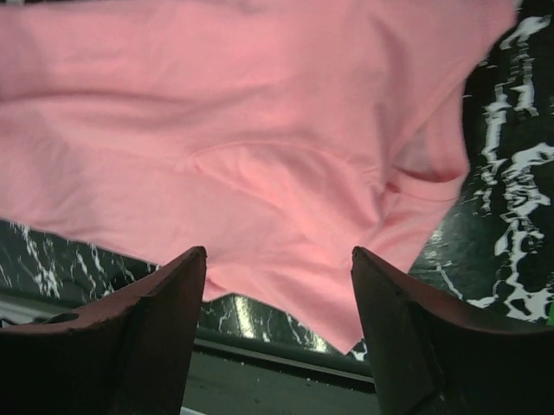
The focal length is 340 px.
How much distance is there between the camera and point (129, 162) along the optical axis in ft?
1.18

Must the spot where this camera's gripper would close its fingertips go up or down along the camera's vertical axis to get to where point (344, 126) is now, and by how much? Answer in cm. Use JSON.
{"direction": "up", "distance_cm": 8.0}

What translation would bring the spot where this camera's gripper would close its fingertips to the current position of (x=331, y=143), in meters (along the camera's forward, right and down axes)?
(0.096, 0.038, -0.068)

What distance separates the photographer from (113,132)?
0.35 metres

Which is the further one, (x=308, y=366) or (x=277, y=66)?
(x=308, y=366)

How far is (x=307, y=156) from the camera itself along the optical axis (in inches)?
10.03

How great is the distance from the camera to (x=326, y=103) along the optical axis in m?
0.24

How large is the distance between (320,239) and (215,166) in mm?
118

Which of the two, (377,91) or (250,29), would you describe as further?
(250,29)

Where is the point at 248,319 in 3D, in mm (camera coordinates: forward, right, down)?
(384, -36, 123)

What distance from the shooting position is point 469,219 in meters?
0.25

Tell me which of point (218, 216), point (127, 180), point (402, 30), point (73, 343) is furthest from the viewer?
point (127, 180)

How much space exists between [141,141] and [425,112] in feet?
0.86

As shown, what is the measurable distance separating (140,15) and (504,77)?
0.921 ft

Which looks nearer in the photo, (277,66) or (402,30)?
(402,30)

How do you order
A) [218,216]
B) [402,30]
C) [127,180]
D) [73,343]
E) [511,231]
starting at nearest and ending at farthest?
1. [73,343]
2. [402,30]
3. [511,231]
4. [218,216]
5. [127,180]

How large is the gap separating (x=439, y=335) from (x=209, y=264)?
1.059 ft

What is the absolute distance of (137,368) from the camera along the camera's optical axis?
80 millimetres

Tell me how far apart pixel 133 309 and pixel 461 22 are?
234 millimetres

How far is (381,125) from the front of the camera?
23.4cm

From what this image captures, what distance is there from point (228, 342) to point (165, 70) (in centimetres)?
31.1

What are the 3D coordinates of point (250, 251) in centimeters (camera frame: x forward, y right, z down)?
(33.1, -2.9, 3.9)

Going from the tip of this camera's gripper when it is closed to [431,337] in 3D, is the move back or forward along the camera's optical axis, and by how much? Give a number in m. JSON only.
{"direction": "back", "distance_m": 0.079}

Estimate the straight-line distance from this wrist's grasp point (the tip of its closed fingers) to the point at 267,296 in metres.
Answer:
0.20

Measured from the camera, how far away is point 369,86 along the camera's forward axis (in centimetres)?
23.2

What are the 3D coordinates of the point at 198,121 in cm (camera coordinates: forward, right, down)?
(30.5, -7.4, -8.1)

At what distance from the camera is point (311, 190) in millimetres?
275
